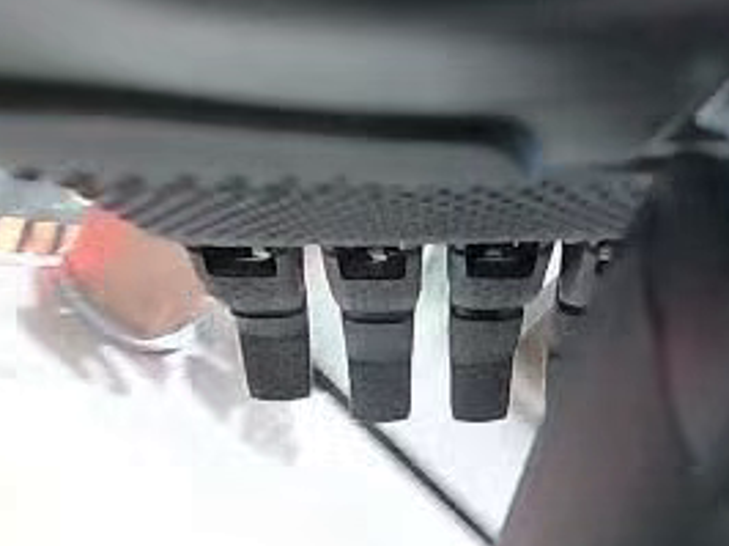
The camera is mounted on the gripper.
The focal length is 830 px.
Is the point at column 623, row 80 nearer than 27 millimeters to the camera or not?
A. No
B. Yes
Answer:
A. No
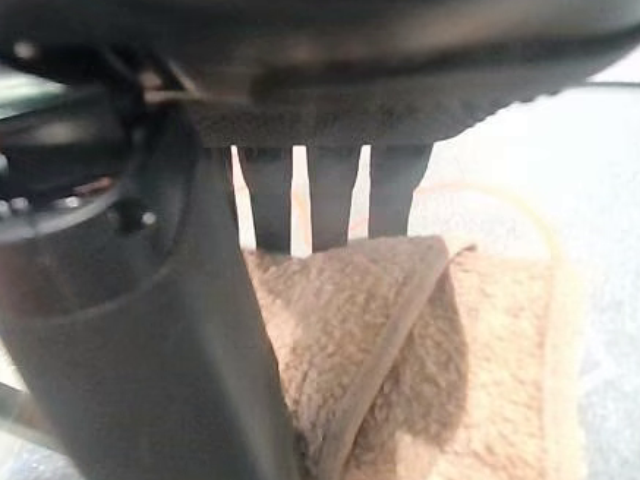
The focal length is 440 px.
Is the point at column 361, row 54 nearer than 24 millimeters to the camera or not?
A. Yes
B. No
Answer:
B. No
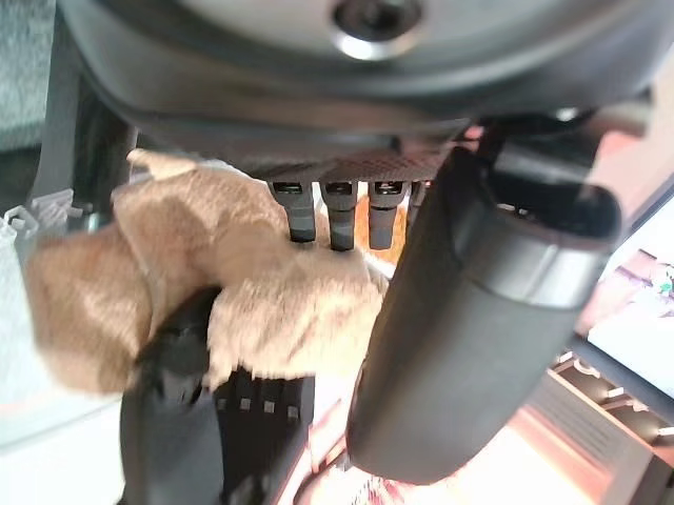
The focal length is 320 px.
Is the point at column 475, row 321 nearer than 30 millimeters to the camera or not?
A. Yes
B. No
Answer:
B. No
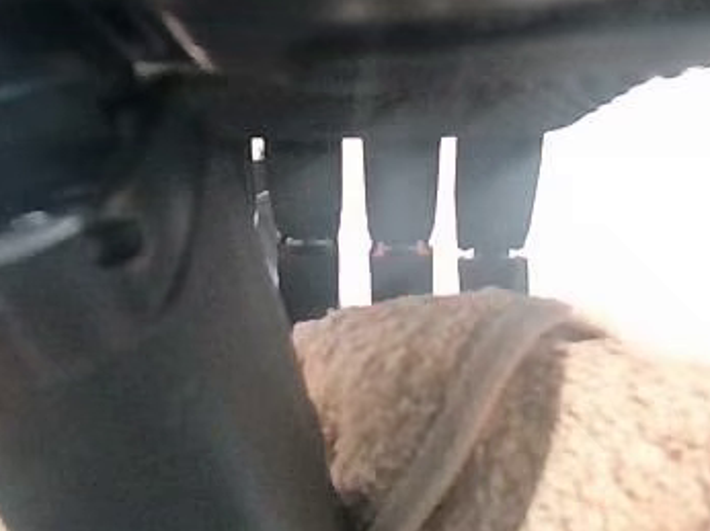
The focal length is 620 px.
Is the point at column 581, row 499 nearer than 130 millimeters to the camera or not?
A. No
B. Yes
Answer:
B. Yes
